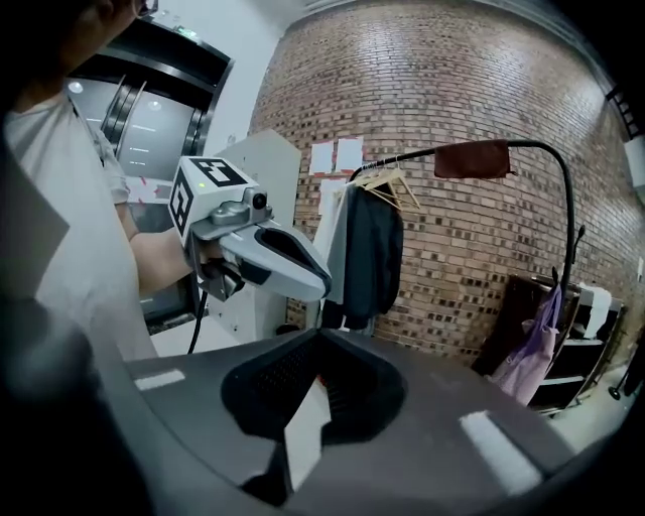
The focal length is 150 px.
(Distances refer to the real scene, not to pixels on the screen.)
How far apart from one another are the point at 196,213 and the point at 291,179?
4.236 ft

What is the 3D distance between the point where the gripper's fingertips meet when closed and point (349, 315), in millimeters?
535

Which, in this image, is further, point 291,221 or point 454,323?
point 291,221

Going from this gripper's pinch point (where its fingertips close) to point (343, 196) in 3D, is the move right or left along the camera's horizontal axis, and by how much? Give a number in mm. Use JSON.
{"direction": "right", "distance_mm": 102}

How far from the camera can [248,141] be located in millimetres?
984

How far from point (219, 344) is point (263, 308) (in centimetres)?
67.5

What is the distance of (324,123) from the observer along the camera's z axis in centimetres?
112.3

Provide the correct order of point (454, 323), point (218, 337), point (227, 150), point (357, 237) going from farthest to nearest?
1. point (218, 337)
2. point (227, 150)
3. point (454, 323)
4. point (357, 237)

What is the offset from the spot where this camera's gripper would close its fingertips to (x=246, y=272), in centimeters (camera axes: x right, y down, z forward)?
(-6.0, -3.7, 2.1)

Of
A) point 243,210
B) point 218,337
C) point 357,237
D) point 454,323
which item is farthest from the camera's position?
point 218,337

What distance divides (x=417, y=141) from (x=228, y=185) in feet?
4.28

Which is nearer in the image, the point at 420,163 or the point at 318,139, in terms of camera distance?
the point at 420,163

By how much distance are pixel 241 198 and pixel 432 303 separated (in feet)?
4.13

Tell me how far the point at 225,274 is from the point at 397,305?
1.19m

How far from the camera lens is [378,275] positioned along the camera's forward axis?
73.6cm

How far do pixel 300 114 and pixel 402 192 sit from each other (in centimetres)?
128.9

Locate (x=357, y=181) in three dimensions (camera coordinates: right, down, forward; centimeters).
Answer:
(16.0, -33.0, 63.5)

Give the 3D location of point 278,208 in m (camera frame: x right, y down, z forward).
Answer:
(-0.346, -0.379, 1.167)

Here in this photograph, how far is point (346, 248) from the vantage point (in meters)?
0.61

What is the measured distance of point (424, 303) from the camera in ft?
3.14

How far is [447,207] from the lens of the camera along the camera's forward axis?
0.83 m

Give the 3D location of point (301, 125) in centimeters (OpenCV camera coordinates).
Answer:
(-19.5, -127.4, 121.8)

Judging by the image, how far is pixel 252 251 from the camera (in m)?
0.12

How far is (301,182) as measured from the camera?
1286mm

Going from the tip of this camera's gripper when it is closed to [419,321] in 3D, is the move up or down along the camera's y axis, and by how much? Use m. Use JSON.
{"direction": "down", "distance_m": 0.454}

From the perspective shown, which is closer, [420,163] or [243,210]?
[243,210]

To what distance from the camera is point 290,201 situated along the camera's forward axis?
50.34 inches
